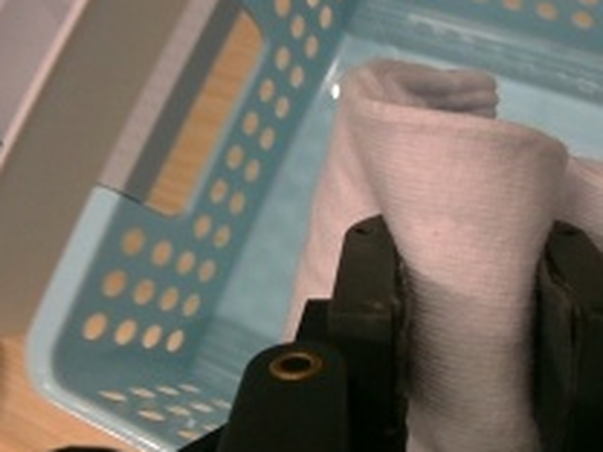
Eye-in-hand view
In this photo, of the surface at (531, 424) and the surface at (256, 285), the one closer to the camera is the surface at (531, 424).
